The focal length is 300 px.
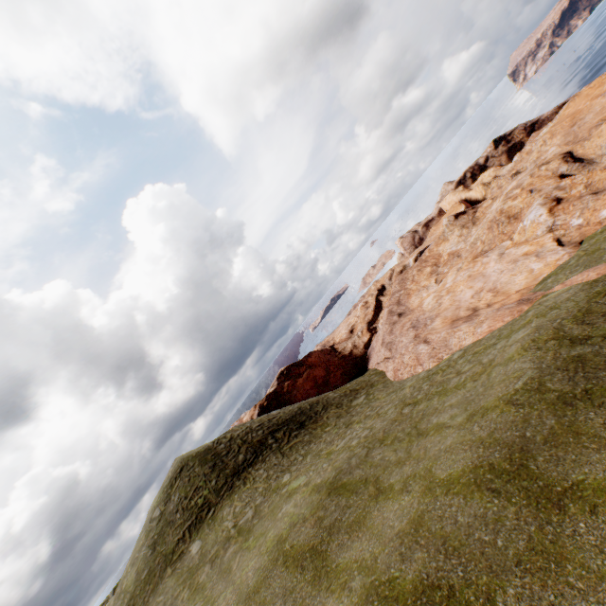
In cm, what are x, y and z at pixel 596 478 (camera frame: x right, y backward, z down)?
(597, -617, 358)

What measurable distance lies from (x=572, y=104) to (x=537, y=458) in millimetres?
44649

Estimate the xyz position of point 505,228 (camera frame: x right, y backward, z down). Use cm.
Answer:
(1820, -2728, -669)

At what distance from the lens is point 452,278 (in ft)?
97.8

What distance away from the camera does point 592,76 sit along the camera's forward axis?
76625 mm

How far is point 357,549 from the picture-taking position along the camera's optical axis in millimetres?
8914

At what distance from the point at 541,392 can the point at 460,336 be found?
11294 millimetres

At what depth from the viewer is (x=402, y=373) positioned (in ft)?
79.8

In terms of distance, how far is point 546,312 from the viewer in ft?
43.6

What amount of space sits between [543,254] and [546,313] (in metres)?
9.71

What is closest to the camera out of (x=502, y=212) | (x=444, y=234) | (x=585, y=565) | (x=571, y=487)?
(x=585, y=565)

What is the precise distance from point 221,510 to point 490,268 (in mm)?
27374

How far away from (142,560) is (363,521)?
2122cm

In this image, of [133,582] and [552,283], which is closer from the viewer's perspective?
[552,283]

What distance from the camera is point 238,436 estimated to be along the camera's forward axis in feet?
93.2

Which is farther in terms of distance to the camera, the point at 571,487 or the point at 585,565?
the point at 571,487

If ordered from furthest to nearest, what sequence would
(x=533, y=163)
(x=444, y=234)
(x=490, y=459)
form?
1. (x=444, y=234)
2. (x=533, y=163)
3. (x=490, y=459)

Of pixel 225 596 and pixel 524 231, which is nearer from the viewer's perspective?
pixel 225 596

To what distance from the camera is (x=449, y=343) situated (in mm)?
20484

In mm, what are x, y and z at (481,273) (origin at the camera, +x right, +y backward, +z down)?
(15040, -25531, -2513)

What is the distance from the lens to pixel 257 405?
40.9m

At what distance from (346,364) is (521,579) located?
41857mm

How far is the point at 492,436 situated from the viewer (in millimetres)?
8633
